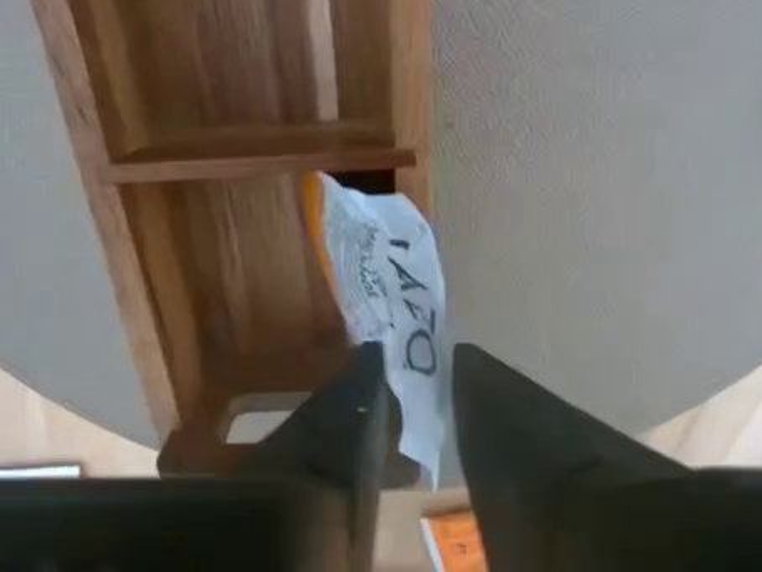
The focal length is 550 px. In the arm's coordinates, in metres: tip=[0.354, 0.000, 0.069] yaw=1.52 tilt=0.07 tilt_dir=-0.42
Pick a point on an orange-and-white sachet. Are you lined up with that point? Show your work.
Orange-and-white sachet: at (385, 279)
Going straight down, the gripper lands at: (424, 365)
Offset right in the picture ≈ -0.008 m
Offset up in the picture ≈ 0.016 m
Picture right, in the arm's axes = (cos(yaw), sin(yaw)) = (cos(1.52), sin(1.52)) = (0.051, 0.999)
Picture up, in the arm's axes = (-sin(yaw), cos(yaw)) = (-0.999, 0.051)
Move = offset right × picture right + offset up × picture up = -0.008 × (0.051, 0.999) + 0.016 × (-0.999, 0.051) = (-0.016, -0.007) m
Goal = tip + move = (0.354, 0.000) + (-0.016, -0.007) = (0.338, -0.007) m
Distance to move = √((-0.016)² + (-0.007)²) = 0.017 m
Lined up (within 0.02 m)? 0.017 < 0.02, so yes
